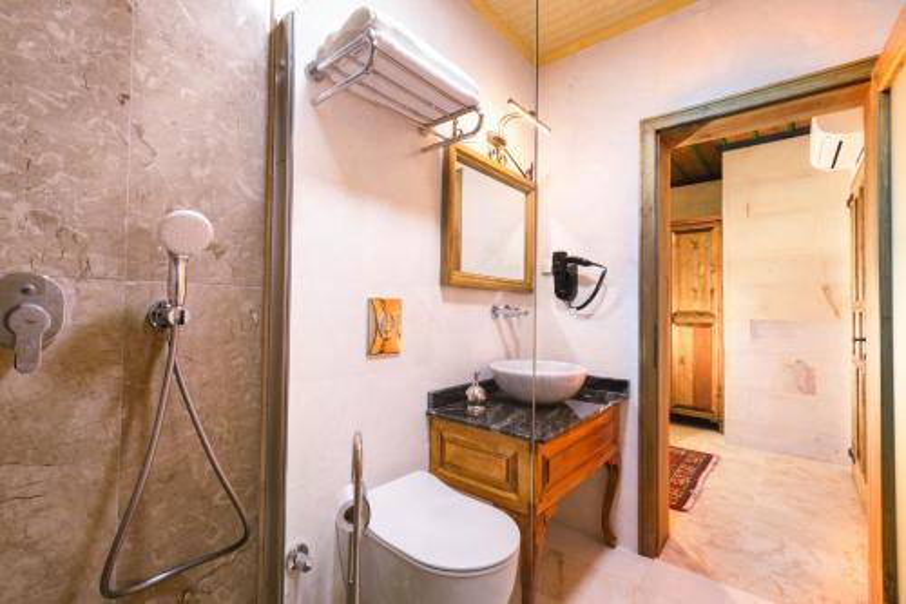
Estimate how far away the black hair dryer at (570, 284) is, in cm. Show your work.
Opposite edges: (578, 256), (578, 310)
Physical size ≈ 28.8 cm
Size in pixels = 310 − 256 = 54 px
Focal length ≈ 380 px
Distance = focal length × physical size ÷ size in pixels = 380 × 28.8 ÷ 54 = 202.7 cm
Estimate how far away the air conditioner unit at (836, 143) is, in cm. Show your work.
Opposite edges: (836, 111), (836, 170)
Physical size ≈ 32.4 cm
Size in pixels = 170 − 111 = 59 px
Distance = focal length × physical size ÷ size in pixels = 380 × 32.4 ÷ 59 = 208.7 cm
